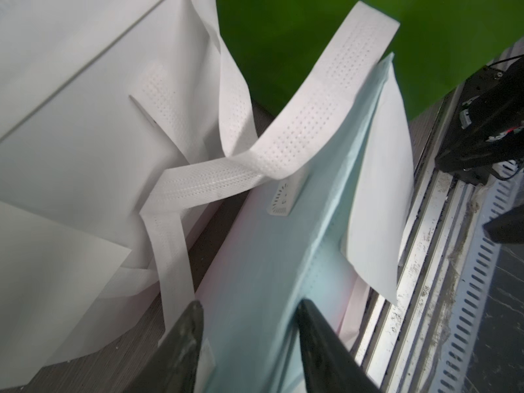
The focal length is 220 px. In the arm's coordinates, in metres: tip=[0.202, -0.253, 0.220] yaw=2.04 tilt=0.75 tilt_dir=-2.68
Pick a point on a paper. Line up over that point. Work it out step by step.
Paper: pixel (19, 273)
Where the gripper would land: (245, 274)
Gap right in the image ≈ -0.108 m
Gap up in the image ≈ 0.014 m
Image right, in the arm's axes = (cos(yaw), sin(yaw)) = (cos(2.04), sin(2.04)) = (-0.452, 0.892)
Image up, in the arm's axes = (-sin(yaw), cos(yaw)) = (-0.892, -0.452)
Move = gap right × image right + gap up × image up = -0.108 × (-0.452, 0.892) + 0.014 × (-0.892, -0.452) = (0.036, -0.103) m
New position = tip + move = (0.202, -0.253) + (0.036, -0.103) = (0.238, -0.356) m
Length of the move = √(0.036² + (-0.103)²) = 0.109 m
Lined up before moving (within 0.02 m)? 0.109 ≥ 0.02, so no
